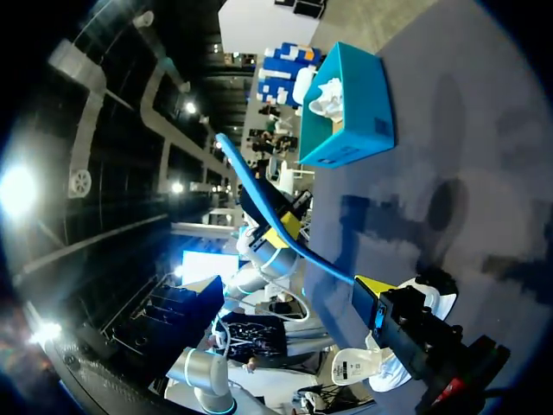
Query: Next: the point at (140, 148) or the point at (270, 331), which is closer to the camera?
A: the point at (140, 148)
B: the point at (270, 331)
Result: B: the point at (270, 331)
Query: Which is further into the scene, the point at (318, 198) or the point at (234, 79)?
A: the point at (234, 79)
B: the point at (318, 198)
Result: A: the point at (234, 79)
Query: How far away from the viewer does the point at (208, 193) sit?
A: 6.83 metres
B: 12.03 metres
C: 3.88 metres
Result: A: 6.83 metres
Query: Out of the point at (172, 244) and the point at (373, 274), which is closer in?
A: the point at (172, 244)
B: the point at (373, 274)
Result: B: the point at (373, 274)
